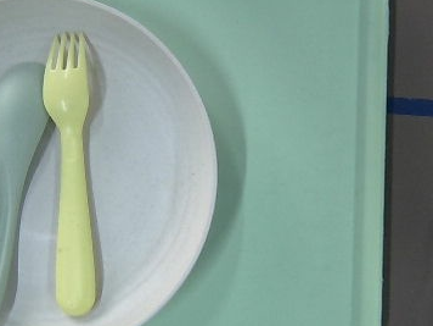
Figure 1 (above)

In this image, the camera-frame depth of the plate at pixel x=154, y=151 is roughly 32.8 cm.
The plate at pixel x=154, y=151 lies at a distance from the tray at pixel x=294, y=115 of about 8.4 cm.
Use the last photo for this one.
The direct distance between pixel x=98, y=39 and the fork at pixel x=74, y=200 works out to 9.3 cm.
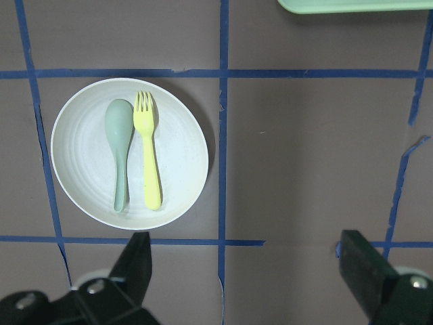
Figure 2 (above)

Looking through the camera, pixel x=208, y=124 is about 40.7 cm away.
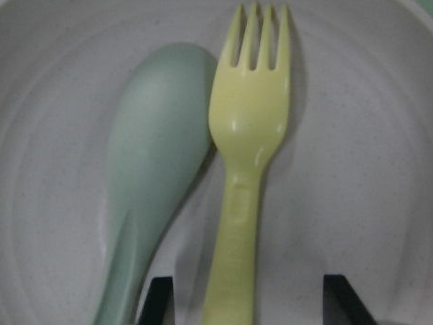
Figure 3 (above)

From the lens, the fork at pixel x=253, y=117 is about 13.8 cm away.
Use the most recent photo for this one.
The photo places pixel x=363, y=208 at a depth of 14.9 cm.
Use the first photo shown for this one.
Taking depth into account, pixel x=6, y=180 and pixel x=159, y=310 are 11.3 cm apart.
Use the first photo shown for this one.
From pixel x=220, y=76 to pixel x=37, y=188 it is 12.4 cm.
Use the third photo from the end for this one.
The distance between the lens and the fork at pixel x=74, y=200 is 32.3 cm.
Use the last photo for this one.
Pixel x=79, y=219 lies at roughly 16.0 cm from the camera.
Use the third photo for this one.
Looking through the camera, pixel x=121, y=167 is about 14.4 cm away.
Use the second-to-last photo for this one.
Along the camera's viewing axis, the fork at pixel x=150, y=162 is 41.0 cm out.
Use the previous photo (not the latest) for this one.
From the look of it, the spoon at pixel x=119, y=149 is 40.3 cm from the camera.
